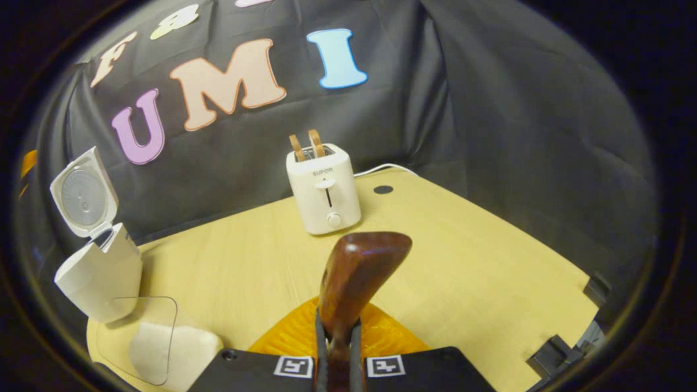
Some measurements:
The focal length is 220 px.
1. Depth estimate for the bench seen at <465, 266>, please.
approx. 288 mm
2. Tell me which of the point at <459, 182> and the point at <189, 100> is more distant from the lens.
the point at <459, 182>
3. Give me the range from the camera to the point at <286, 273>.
approx. 335 mm
